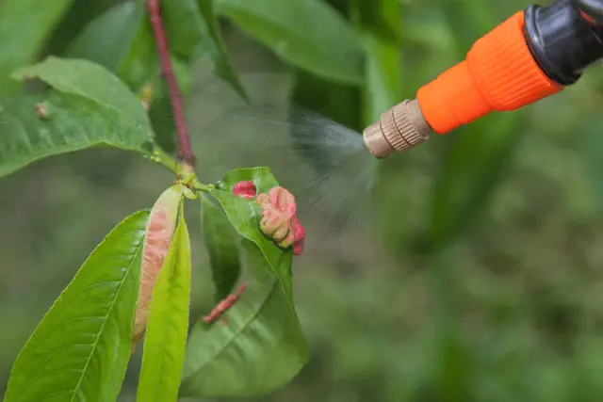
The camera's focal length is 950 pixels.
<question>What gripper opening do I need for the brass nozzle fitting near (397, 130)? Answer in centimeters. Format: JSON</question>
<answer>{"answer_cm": 1.6}</answer>
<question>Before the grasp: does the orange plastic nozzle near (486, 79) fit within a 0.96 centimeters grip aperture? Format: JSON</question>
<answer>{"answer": false}</answer>
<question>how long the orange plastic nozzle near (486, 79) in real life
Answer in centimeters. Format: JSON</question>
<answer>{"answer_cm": 4.2}</answer>
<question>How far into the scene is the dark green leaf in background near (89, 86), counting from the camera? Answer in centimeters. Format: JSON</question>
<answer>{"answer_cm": 36.5}</answer>
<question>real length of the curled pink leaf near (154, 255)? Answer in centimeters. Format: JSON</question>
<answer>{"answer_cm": 5.8}</answer>
